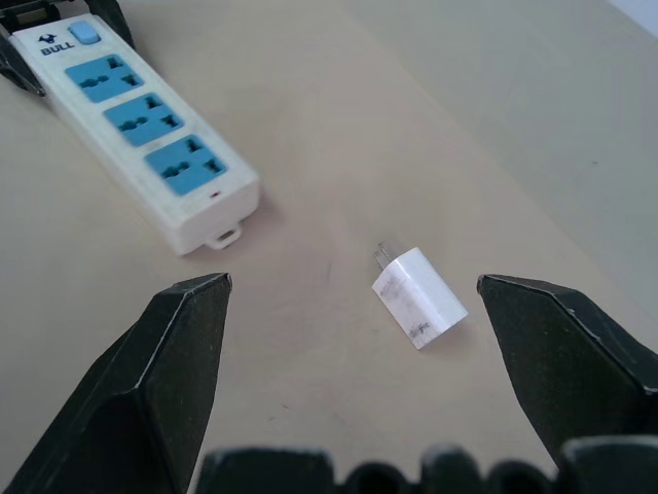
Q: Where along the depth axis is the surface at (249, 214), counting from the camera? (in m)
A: approximately 0.236 metres
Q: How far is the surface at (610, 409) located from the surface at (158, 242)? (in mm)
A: approximately 216 millimetres
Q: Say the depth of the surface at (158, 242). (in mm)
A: approximately 227 millimetres
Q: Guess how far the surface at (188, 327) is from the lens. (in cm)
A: approximately 7.3 centimetres
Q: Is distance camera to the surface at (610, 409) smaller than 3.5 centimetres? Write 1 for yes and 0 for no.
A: 0
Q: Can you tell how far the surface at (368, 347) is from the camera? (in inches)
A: approximately 8.9 inches
